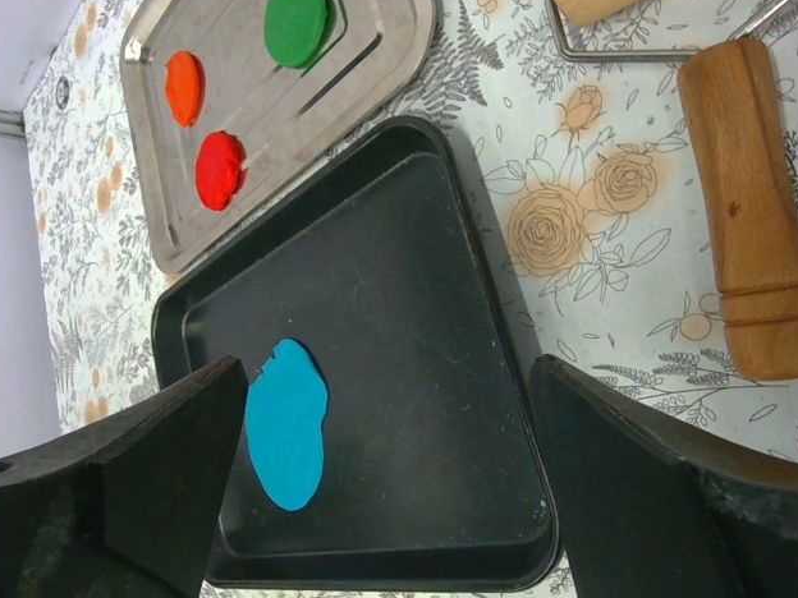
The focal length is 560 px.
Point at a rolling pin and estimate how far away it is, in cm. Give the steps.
Pixel: (770, 304)
Edges: (716, 46), (785, 379)
Apparent size = √((785 - 716)² + (379 - 46)²) = 340 px
Real size ≈ 11.4 cm
Distance = focal length · real size / apparent size = 560 · 11.4 / 340 = 18.8 cm
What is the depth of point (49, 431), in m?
0.81
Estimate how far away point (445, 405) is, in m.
0.30
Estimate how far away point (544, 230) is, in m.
0.26
